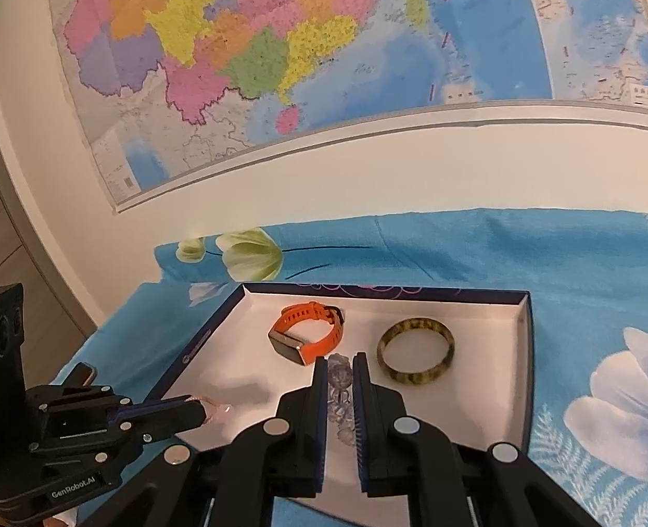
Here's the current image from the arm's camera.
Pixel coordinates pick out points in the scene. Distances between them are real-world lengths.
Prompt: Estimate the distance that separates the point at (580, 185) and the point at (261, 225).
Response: 0.404 m

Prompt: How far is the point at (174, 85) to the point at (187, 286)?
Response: 0.307 m

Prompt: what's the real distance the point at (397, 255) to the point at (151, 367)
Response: 0.319 m

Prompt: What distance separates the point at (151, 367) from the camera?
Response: 0.329 m

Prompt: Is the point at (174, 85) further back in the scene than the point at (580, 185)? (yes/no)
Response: yes

